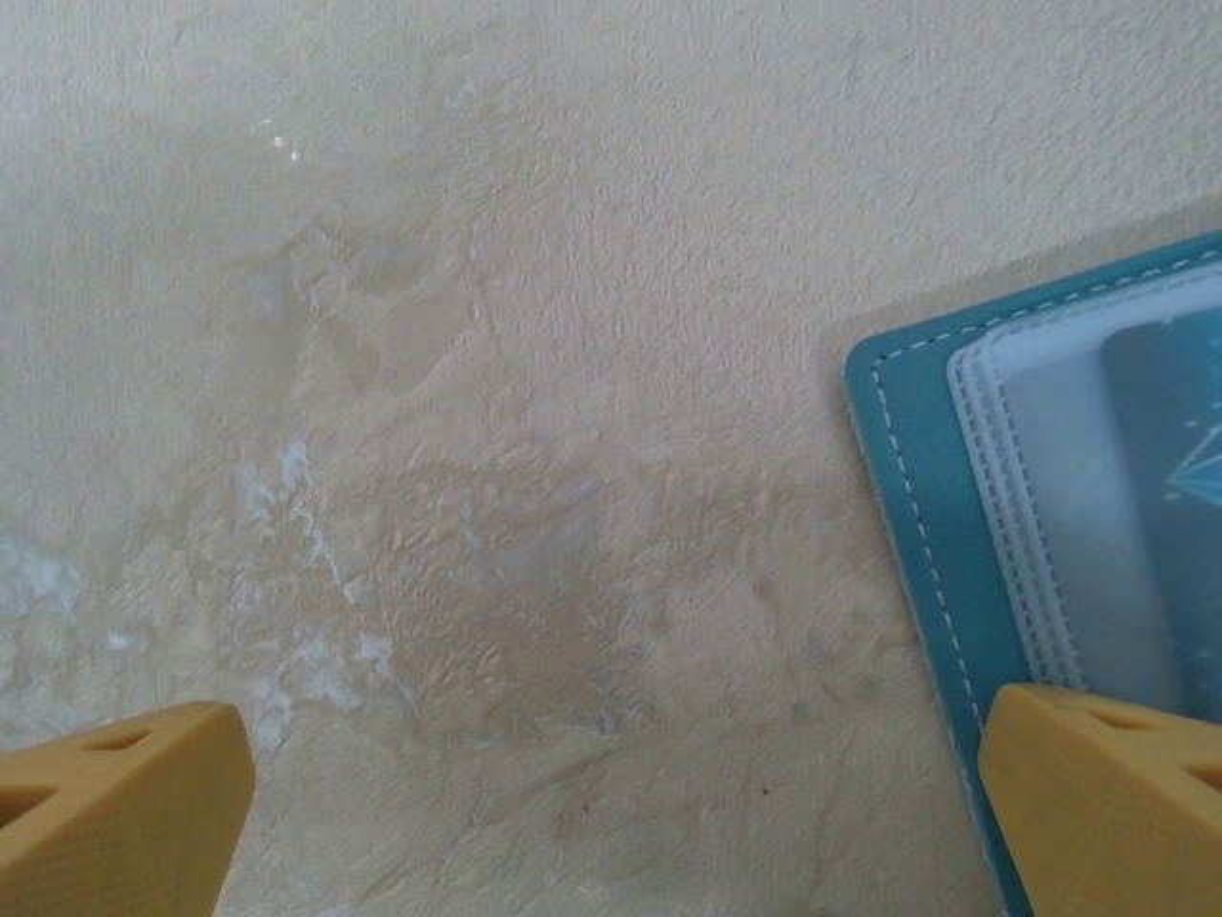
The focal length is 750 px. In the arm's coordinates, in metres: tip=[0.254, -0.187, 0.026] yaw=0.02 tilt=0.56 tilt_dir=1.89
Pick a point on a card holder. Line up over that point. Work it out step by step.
Card holder: at (1016, 495)
Where the gripper would land: (625, 701)
Error right in the image ≈ 0.050 m
Error up in the image ≈ 0.029 m
Image right, in the arm's axes = (cos(yaw), sin(yaw)) = (cos(0.02), sin(0.02)) = (1.000, 0.020)
Image up, in the arm's axes = (-sin(yaw), cos(yaw)) = (-0.020, 1.000)
Move = error right × image right + error up × image up = 0.050 × (1.000, 0.020) + 0.029 × (-0.020, 1.000) = (0.049, 0.030) m
New position = tip + move = (0.254, -0.187) + (0.049, 0.030) = (0.303, -0.157) m
Distance to move = √(0.049² + 0.030²) = 0.057 m
Lined up before the move (within 0.02 m)? 0.057 ≥ 0.02, so no
